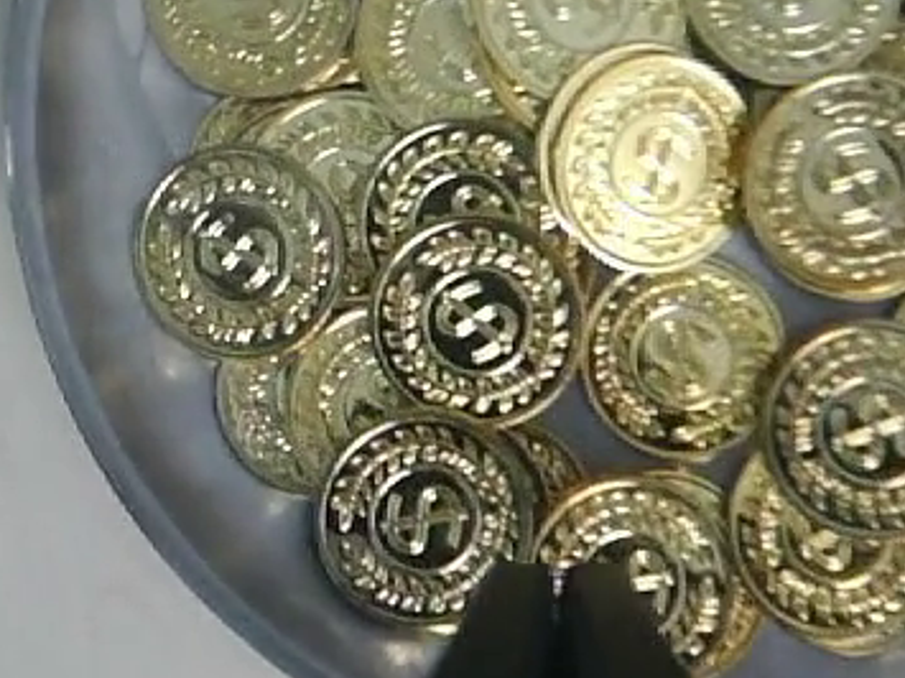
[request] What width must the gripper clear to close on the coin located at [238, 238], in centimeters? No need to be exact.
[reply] 3cm
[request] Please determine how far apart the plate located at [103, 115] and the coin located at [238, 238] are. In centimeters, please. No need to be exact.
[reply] 3cm
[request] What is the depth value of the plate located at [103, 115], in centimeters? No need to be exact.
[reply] 20cm
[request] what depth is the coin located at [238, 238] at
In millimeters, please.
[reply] 199mm
